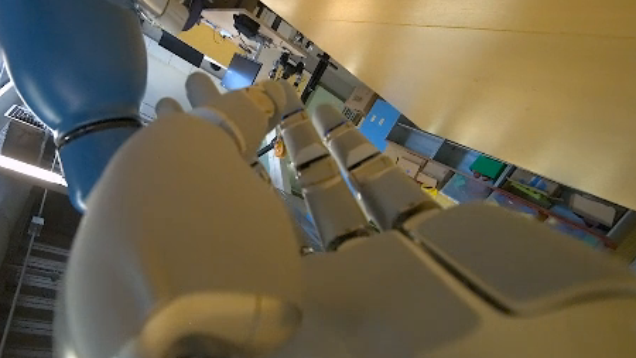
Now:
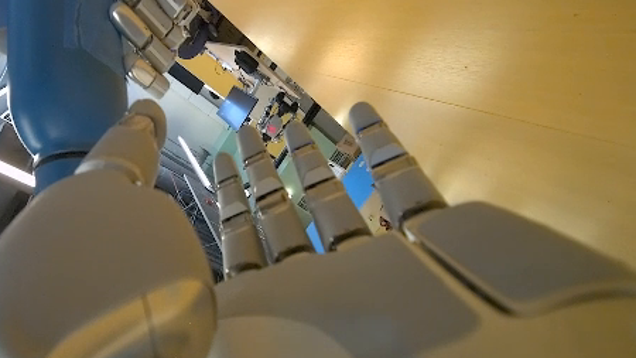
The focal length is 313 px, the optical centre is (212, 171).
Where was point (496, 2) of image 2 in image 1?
out of view
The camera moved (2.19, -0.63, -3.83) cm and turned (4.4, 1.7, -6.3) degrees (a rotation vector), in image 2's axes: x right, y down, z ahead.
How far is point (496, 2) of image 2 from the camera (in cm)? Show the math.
In image 1: out of view, so can't triangulate
Estimated depth ≈ 31.9 cm
